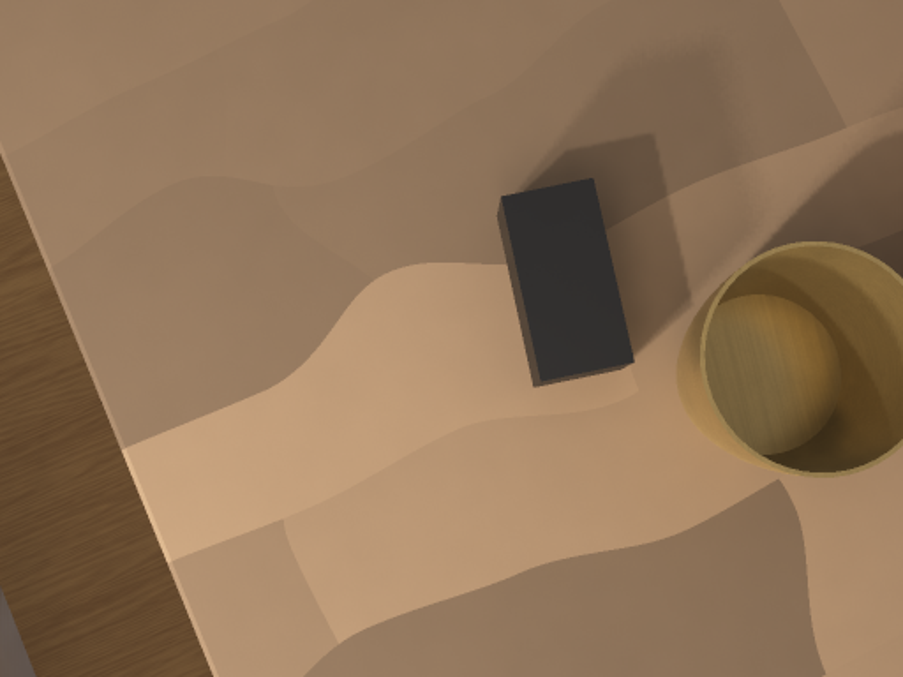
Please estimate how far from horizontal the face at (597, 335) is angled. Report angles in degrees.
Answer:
0
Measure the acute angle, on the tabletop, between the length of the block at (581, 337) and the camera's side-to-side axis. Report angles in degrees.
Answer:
78
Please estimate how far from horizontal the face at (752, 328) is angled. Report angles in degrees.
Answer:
0
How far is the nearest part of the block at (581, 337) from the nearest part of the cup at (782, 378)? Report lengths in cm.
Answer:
1.4
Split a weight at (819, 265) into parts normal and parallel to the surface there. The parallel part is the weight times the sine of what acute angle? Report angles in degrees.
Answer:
86
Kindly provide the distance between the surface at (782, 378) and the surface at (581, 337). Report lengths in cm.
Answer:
7.0
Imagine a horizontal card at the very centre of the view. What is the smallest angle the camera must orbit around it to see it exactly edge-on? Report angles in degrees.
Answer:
84
